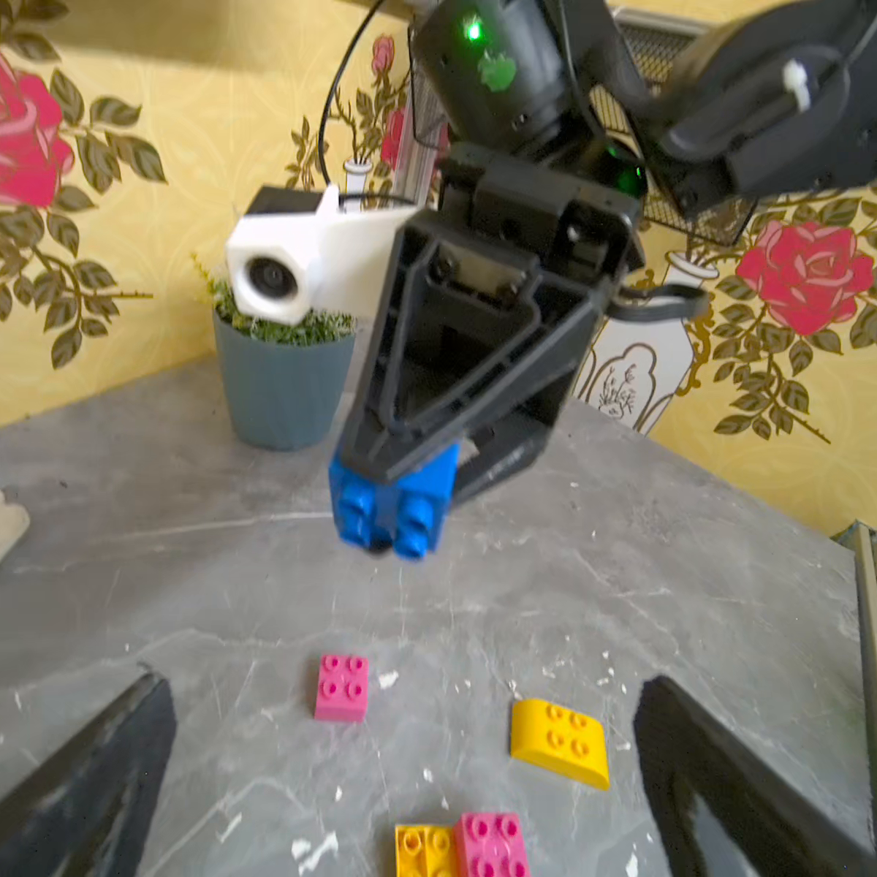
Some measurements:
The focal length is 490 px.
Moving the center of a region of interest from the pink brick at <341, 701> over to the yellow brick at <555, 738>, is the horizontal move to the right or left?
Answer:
right
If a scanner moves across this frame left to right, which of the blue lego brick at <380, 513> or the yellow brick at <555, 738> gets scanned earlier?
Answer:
the blue lego brick
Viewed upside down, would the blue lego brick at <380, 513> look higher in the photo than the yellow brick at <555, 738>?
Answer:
no
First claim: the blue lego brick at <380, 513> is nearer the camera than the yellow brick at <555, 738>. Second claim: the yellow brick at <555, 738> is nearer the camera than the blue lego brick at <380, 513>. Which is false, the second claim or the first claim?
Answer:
the second claim
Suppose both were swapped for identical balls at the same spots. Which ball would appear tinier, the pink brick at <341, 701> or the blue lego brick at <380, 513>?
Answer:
the pink brick
